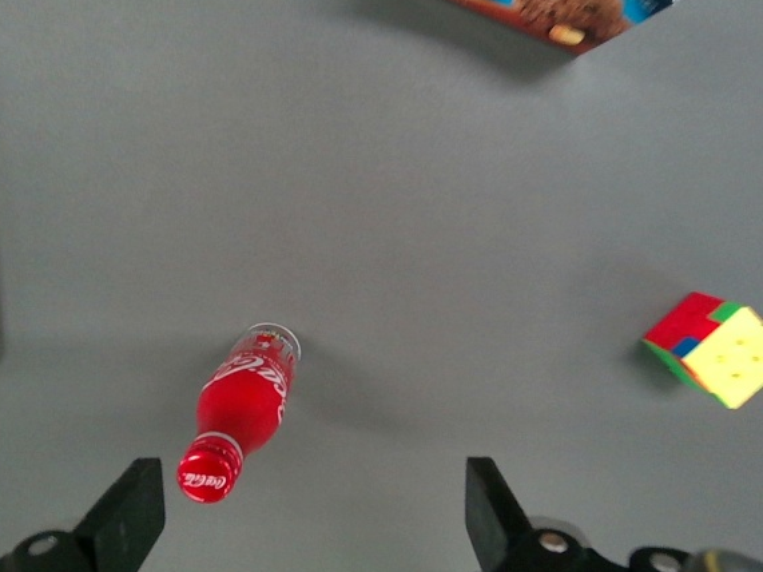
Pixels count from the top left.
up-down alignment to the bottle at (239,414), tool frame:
down by 3 cm
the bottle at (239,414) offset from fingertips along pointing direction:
13 cm
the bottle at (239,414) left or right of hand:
left
